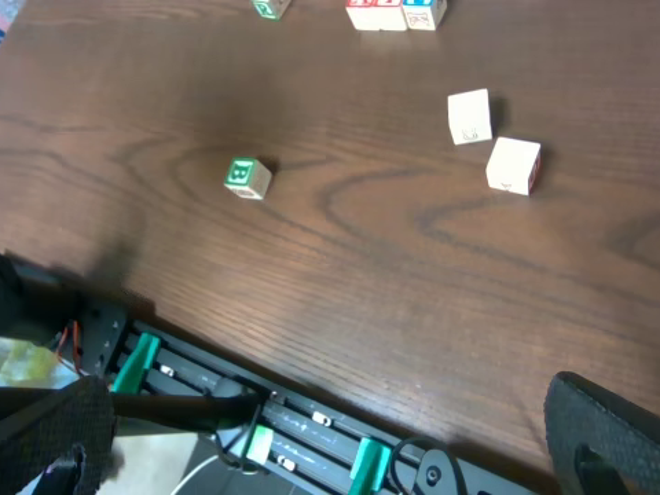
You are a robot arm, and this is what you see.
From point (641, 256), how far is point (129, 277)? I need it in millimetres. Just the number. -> 468
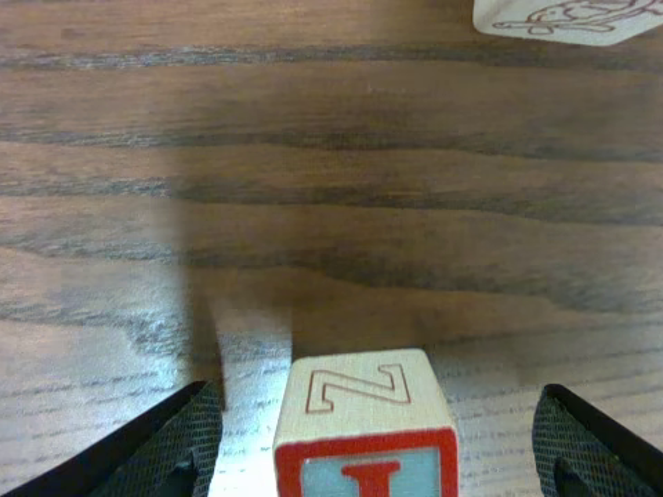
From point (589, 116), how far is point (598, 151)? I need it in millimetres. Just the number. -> 8
